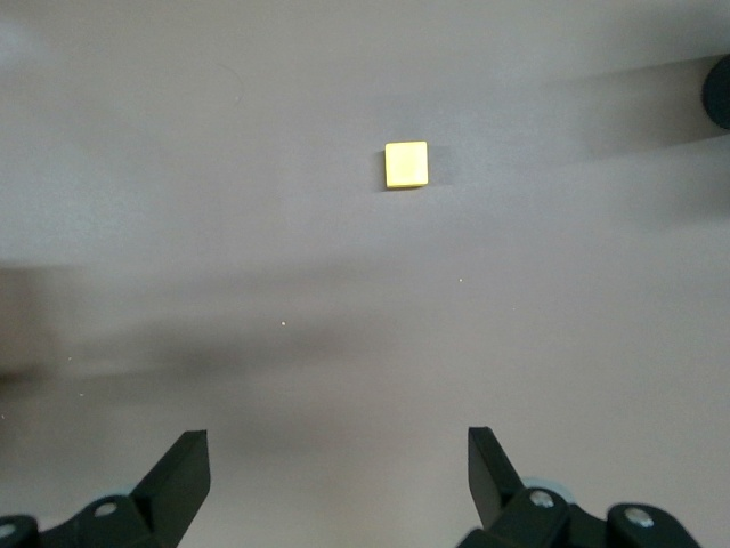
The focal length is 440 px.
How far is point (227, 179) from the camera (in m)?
0.569
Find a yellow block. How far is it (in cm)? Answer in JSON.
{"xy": [406, 159], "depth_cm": 51.4}
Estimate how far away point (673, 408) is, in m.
0.587
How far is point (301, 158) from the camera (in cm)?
56.2
